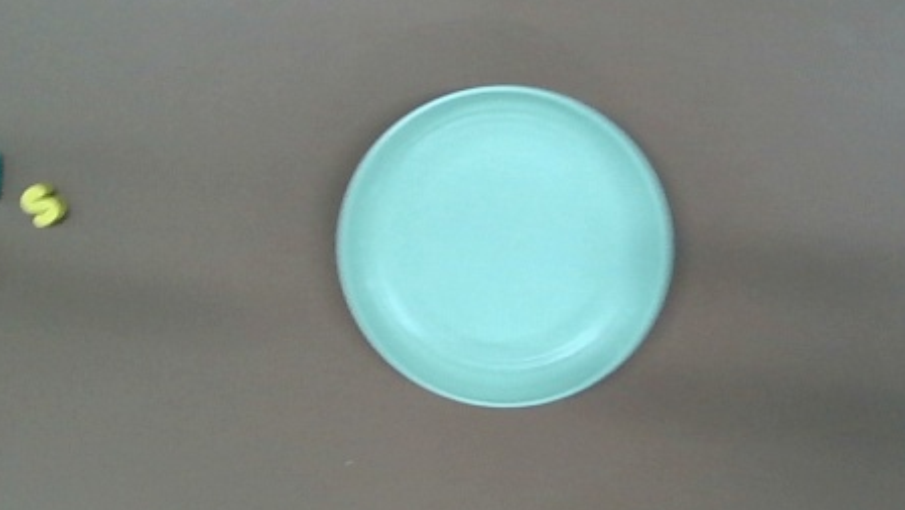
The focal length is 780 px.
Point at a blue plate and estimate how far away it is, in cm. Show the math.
Pixel: (506, 234)
Endpoints: (337, 246), (672, 246)
Size in pixels = 672 − 337 = 335 px
Actual size ≈ 20.0 cm
Depth = focal length × actual size ÷ size in pixels = 780 × 20.0 ÷ 335 = 46.6 cm
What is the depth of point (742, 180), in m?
0.47
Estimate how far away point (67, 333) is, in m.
0.52
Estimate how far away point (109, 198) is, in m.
0.49
